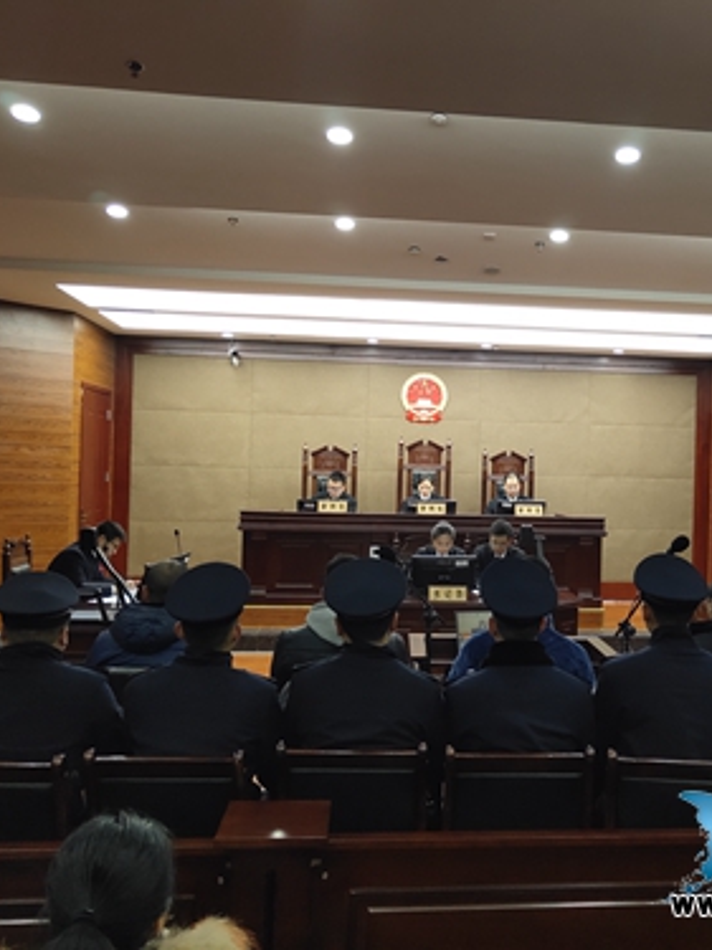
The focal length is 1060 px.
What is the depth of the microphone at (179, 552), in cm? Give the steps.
Opposite edges: (179, 528), (177, 562)
True size across the view ≈ 24.6 cm
Apparent size = √((179 - 177)² + (562 - 528)²) = 34 px
Distance from the camera = focal length · true size / apparent size = 1060 · 24.6 / 34 = 766.9 cm
